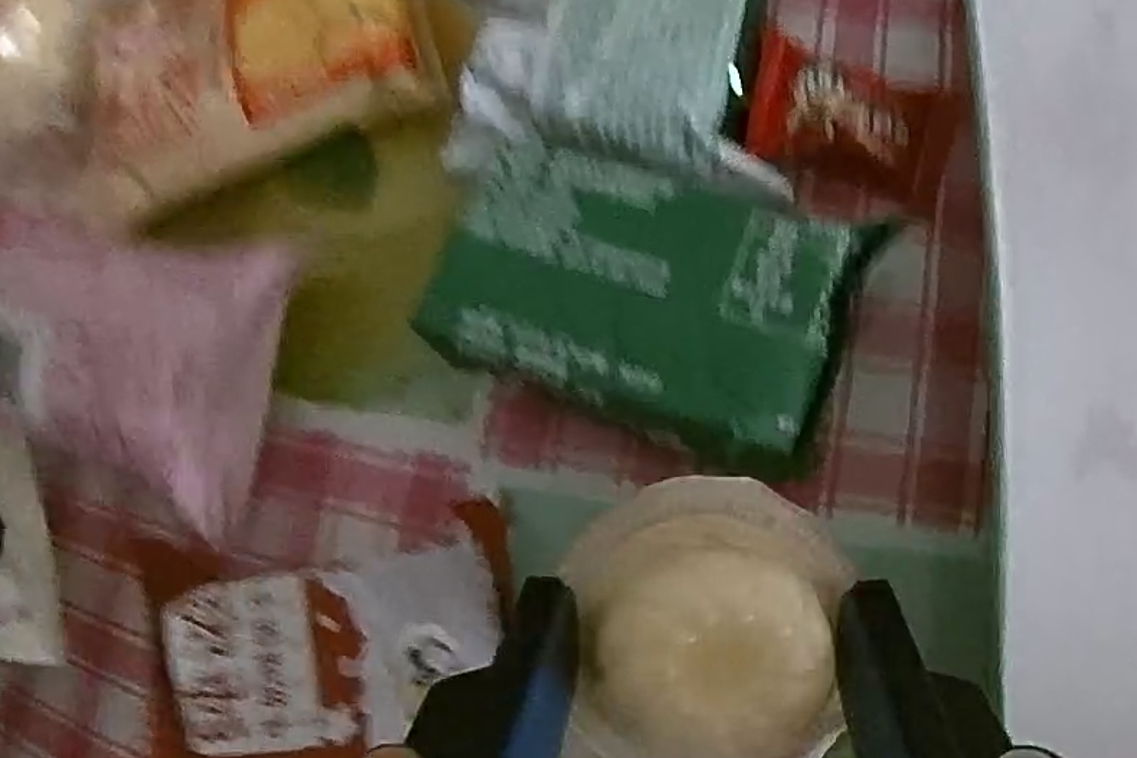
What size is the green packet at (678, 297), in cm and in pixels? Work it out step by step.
Actual span ~ 6.9 cm
Endpoints: (463, 219), (836, 356)
Apparent span = sqrt((836 - 463)**2 + (356 - 219)**2) = 397 px
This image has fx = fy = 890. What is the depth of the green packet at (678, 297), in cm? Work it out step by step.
Depth = focal length * actual span / apparent span = 890 * 6.9 / 397 = 15.5 cm
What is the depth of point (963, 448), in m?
0.156
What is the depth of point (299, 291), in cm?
18.2
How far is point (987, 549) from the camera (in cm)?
15.0
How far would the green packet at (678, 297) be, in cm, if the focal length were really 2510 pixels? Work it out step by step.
Depth = focal length * actual span / apparent span = 2510 * 6.9 / 397 = 43.6 cm
